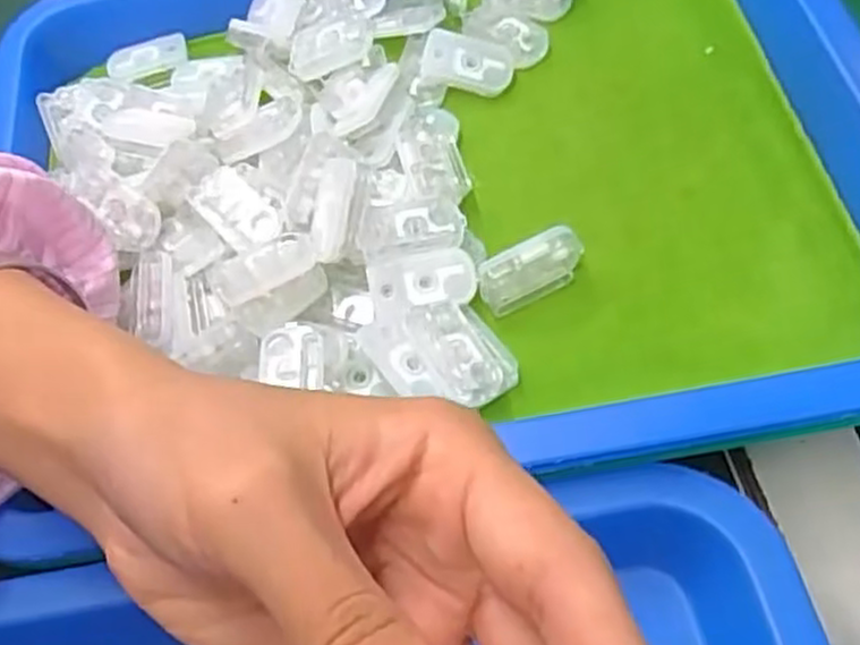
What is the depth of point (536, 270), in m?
0.286
